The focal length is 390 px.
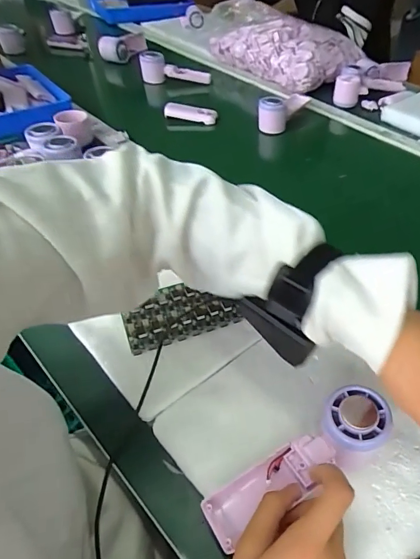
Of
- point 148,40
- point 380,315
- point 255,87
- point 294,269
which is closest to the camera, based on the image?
point 380,315

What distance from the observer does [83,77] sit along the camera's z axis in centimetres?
126.9

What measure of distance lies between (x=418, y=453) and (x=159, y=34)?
4.279 ft

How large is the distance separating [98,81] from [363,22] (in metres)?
0.846

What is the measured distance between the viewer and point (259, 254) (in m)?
0.278

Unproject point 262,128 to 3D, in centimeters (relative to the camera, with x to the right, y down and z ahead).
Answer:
(12.3, -30.7, 83.3)

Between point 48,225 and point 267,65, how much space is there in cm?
89.3

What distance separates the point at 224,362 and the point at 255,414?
0.223ft

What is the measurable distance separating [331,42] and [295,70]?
13.3 centimetres

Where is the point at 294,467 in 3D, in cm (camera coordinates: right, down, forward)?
(7.3, 15.7, 30.3)

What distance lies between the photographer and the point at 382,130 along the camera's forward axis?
798 millimetres

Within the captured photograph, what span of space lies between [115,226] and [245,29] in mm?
950

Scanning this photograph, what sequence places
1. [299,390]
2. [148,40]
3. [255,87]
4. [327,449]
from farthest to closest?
[148,40]
[255,87]
[299,390]
[327,449]

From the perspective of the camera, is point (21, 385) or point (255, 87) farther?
point (255, 87)

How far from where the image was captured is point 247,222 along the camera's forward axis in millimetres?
284

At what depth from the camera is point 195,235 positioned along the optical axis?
0.948ft

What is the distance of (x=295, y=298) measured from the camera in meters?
0.272

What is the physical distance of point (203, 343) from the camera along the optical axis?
0.430m

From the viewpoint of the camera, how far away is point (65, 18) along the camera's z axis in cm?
124.7

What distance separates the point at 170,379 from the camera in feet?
1.321

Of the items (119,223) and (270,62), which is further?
(270,62)

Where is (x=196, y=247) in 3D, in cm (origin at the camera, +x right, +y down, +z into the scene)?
(-0.5, -2.1, 29.0)

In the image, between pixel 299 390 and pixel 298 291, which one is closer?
pixel 298 291
